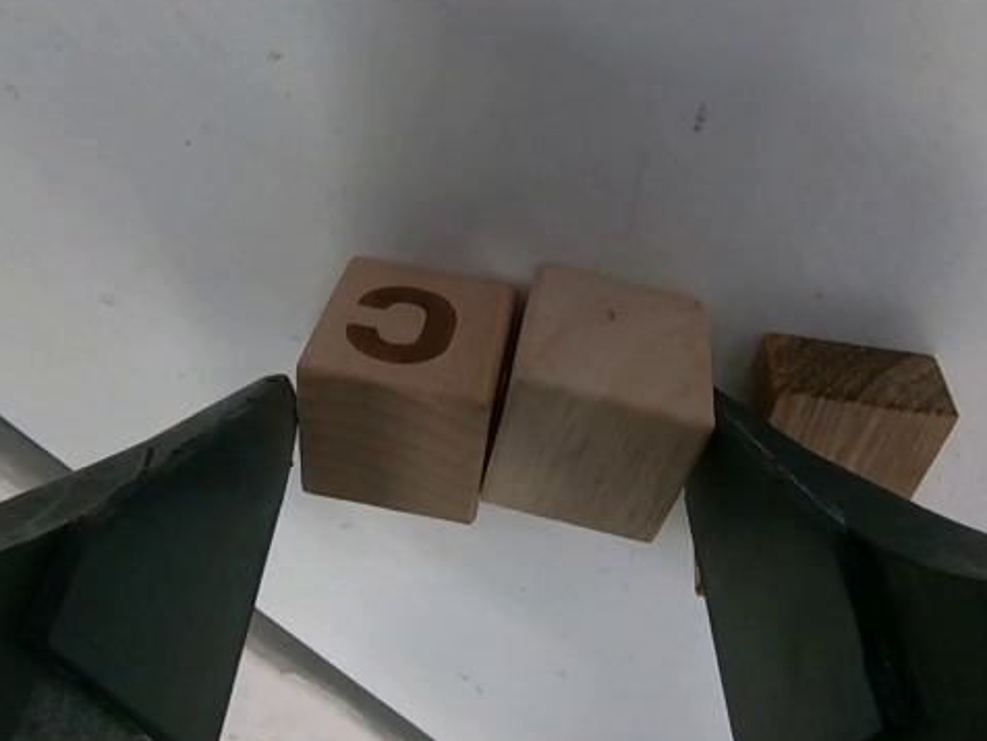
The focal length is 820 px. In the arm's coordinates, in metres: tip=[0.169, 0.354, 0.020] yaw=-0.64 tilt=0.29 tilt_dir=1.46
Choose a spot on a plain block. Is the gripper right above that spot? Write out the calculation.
Plain block: pixel (596, 401)
Spot straight below the gripper: (483, 397)
Error right in the image ~ 0.021 m
Error up in the image ~ 0.021 m
Image right, in the arm's axes = (cos(yaw), sin(yaw)) = (cos(-0.64), sin(-0.64)) = (0.802, -0.597)
Image up, in the arm's axes = (-sin(yaw), cos(yaw)) = (0.597, 0.802)
Move = error right * image right + error up * image up = 0.021 * (0.802, -0.597) + 0.021 * (0.597, 0.802) = (0.029, 0.004) m
New position = tip + move = (0.169, 0.354) + (0.029, 0.004) = (0.198, 0.358) m
Length of the move = sqrt(0.029**2 + 0.004**2) = 0.029 m
Lined up (within 0.02 m)? 0.029 >= 0.02, so no
